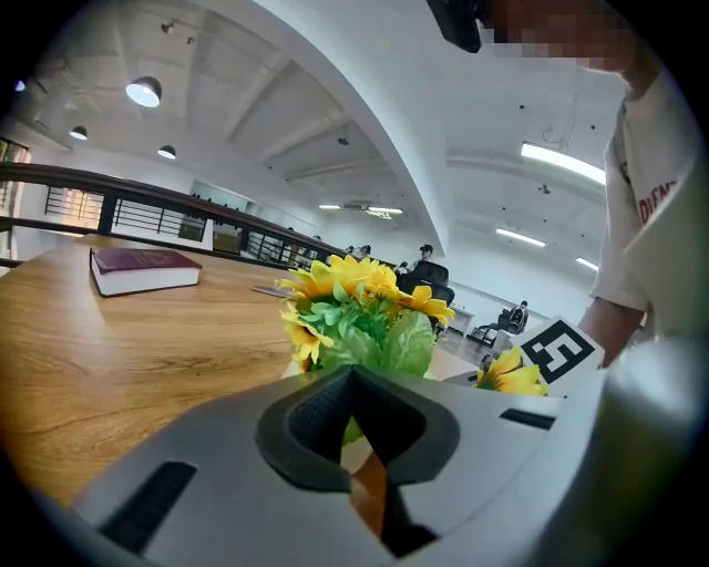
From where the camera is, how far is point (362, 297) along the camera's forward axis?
128mm

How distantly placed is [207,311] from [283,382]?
27.1cm

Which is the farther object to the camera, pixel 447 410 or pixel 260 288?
pixel 260 288

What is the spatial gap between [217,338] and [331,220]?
6328 millimetres

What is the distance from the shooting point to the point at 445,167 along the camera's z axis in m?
2.60

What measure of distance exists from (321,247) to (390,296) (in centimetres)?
108.3

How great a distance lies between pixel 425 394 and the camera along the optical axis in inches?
2.57

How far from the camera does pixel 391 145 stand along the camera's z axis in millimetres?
1324

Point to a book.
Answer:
(144, 269)

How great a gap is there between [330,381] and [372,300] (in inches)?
2.82

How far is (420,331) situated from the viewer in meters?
0.13

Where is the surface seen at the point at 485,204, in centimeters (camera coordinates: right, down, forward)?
(313.8, -184.9, 305.3)

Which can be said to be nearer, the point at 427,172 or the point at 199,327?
the point at 199,327

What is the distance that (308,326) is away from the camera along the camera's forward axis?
0.09 meters

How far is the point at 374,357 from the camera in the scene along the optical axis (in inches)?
4.48

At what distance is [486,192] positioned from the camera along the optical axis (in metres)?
2.70

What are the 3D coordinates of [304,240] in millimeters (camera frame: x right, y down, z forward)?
(-301, -277, 1042)

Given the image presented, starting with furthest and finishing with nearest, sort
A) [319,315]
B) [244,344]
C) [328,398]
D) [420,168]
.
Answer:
[420,168] → [244,344] → [319,315] → [328,398]
